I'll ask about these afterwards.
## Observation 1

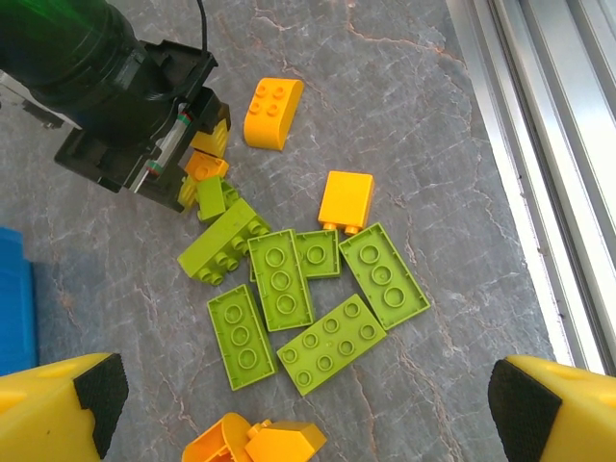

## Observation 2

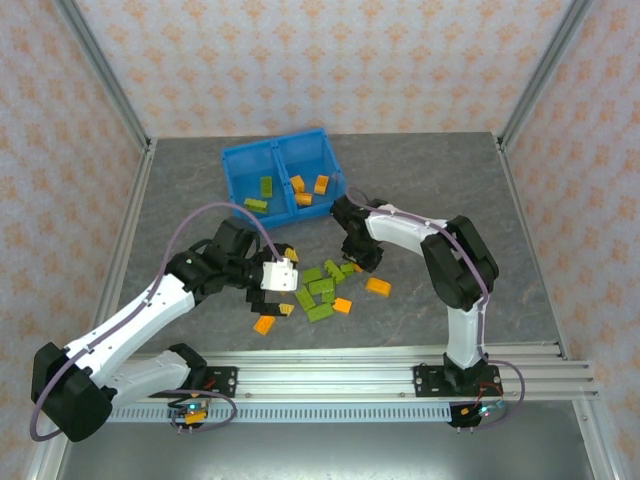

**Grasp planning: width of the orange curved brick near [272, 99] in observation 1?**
The width across the orange curved brick near [272, 99] in observation 1 works out to 0.037 m.

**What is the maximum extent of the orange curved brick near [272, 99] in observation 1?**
The actual length of the orange curved brick near [272, 99] in observation 1 is close to 0.060 m.

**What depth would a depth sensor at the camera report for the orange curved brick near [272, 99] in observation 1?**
The range from the camera to the orange curved brick near [272, 99] in observation 1 is 0.304 m.

